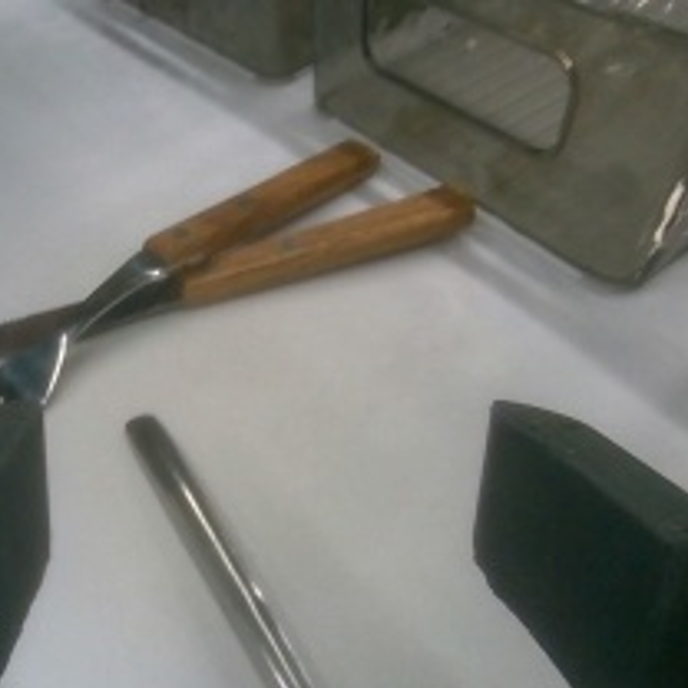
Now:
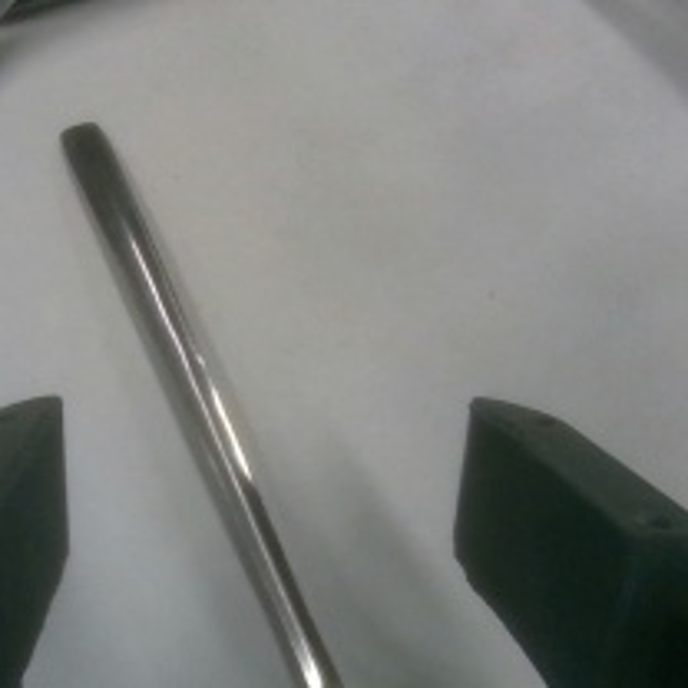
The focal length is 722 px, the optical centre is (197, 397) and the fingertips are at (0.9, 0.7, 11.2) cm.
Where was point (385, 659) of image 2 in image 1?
out of view
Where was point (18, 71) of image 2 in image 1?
[89, 379]
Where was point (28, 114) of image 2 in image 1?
[98, 410]
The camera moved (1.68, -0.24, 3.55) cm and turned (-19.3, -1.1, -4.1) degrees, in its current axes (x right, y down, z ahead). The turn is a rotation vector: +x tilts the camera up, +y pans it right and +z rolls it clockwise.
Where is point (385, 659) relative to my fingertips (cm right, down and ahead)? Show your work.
In image 1: out of view, so can't triangulate
Estimated depth ≈ 12.4 cm
Right of the camera = (x - centre x) * depth / focal length = (385 - 197) * 12.4 / 722 = 3.2 cm
Down from the camera = (y - centre y) * depth / focal length = (659 - 397) * 12.4 / 722 = 4.5 cm
From the fingertips = (right, down, depth) - fingertips = (3.2, 4.5, 12.4) - (0.9, 0.7, 11.2) = (2.3, 3.8, 1.2) cm
Is that point where the fingertips would close? no
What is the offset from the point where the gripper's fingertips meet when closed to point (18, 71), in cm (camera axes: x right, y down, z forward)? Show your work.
In image 1: (89, 379)
Lens distortion: small
Without the rotation = (89, 379) rotated by (19.3, 1.1, 4.1) degrees = (107, 116)
Parallax in x = 107 - 18 = 89 px
Pixels from centre = 107 - 197 = -90 px
Depth = (focal length * move right - pixels from centre * move ahead) / parallax = (722 * 1.68 - (-90) * 3.55) / 89 = (1212.96 - (-319.5)) / 89 = 1532.46 / 89 = 17.2 cm
Right of the camera = (x - centre x) * depth / focal length = (18 - 197) * 17.2 / 722 = -4.3 cm
Down from the camera = (y - centre y) * depth / focal length = (71 - 397) * 17.2 / 722 = -7.8 cm
From the fingertips = (right, down, depth) - fingertips = (-4.3, -7.8, 17.2) - (0.9, 0.7, 11.2) = (-5.2, -8.5, 6.0) cm
Is that point where the fingertips would close? no
